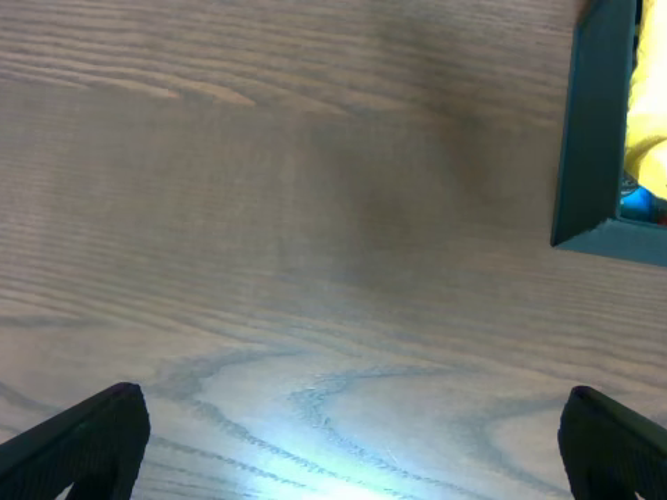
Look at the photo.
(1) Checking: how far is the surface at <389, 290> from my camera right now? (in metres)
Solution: ~0.32 metres.
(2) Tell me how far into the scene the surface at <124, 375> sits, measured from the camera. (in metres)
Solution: ~0.32 metres.
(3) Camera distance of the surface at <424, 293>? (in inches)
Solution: ~12 inches.
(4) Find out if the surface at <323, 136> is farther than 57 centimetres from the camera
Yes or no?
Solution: No.
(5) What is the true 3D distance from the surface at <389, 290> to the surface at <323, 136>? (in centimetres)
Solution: ~13 centimetres.
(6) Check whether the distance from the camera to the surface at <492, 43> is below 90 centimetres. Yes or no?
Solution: Yes.
